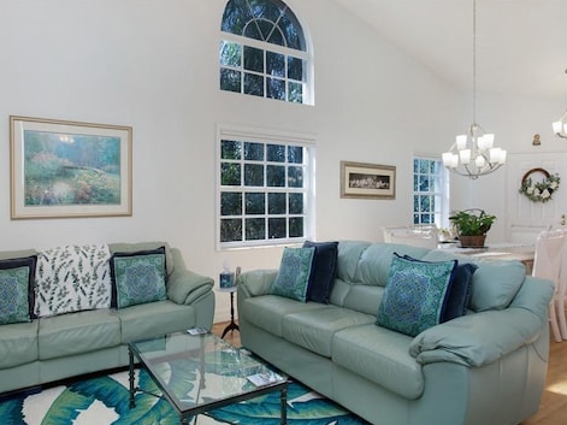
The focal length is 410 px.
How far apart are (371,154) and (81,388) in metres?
4.57

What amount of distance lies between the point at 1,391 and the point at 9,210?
4.84 feet

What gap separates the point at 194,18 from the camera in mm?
4184

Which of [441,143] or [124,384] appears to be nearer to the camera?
[124,384]

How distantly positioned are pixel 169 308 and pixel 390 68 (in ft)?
15.8

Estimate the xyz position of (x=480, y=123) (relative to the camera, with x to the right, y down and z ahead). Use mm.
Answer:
(3388, -1535, 7184)

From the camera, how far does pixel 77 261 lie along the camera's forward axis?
10.5 feet

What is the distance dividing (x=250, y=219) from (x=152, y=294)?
174cm

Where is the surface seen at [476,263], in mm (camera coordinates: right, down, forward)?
(1202, 317, 2610)

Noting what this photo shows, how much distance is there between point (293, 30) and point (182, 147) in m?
2.23

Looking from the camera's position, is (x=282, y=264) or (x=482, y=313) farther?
(x=282, y=264)

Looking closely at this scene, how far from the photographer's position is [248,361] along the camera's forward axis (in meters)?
2.24

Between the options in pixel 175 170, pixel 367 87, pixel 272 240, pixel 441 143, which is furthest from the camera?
pixel 441 143

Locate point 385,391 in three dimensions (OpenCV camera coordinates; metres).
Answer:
(0.53, 0.94, 2.16)

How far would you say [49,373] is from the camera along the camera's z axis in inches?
103

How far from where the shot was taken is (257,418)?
2.37 metres

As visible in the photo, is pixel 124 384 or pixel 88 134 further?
pixel 88 134

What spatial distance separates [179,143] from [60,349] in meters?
2.23

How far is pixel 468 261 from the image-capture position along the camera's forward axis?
262cm

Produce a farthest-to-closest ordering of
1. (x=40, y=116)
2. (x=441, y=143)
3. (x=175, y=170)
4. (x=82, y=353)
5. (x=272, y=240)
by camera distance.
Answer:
(x=441, y=143), (x=272, y=240), (x=175, y=170), (x=40, y=116), (x=82, y=353)

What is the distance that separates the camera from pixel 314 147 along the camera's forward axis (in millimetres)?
5199

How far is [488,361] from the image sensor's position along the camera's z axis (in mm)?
1862

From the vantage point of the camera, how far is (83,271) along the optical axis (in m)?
3.18
